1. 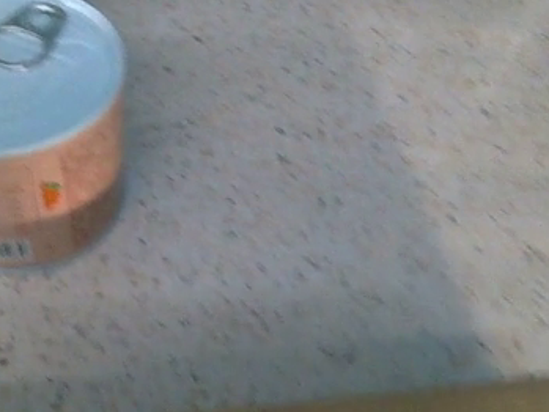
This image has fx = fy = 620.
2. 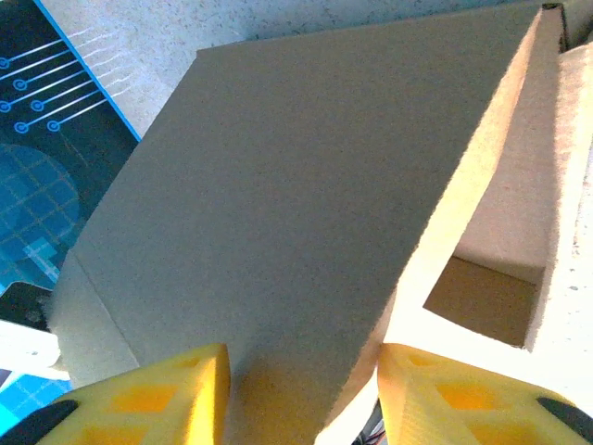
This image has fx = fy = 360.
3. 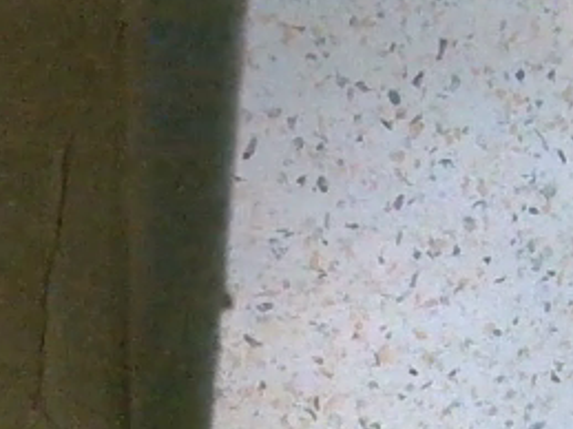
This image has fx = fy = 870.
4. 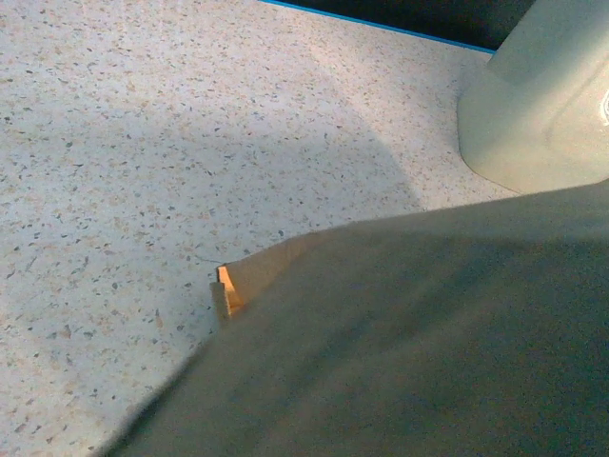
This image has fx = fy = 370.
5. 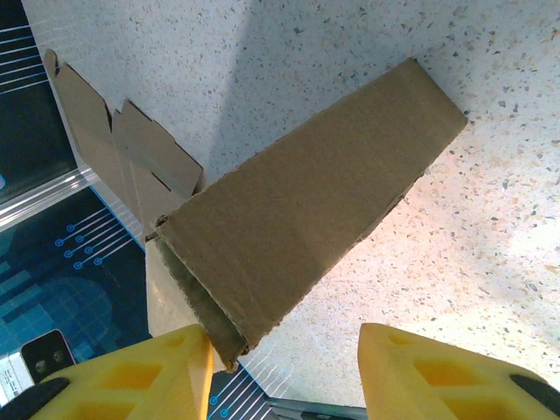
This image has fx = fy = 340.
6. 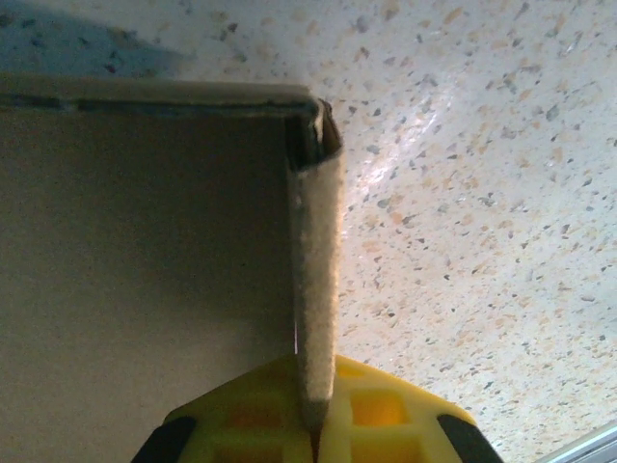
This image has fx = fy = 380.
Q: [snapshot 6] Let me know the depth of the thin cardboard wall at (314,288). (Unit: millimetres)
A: 56 mm
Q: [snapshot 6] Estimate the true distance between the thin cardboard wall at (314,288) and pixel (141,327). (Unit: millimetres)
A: 73 mm
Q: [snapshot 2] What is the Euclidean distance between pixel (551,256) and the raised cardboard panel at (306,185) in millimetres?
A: 141 mm
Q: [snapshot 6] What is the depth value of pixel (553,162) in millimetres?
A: 99 mm
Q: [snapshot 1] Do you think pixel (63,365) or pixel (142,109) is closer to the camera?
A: pixel (63,365)
